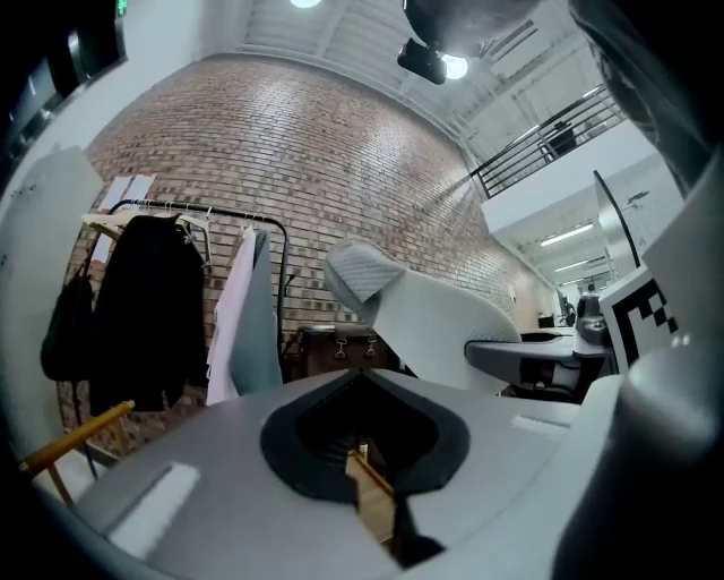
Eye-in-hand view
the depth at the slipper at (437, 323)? about 7.4 inches
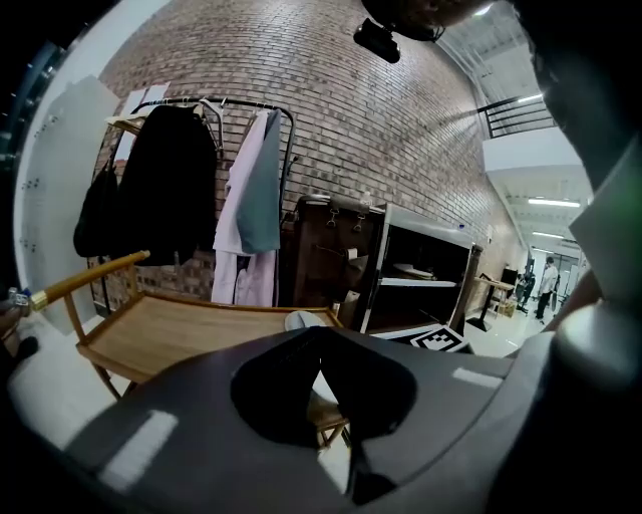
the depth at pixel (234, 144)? about 27.8 inches
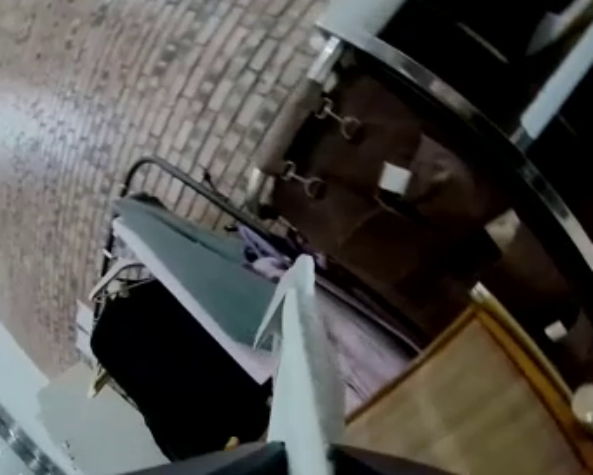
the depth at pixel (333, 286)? about 22.9 inches
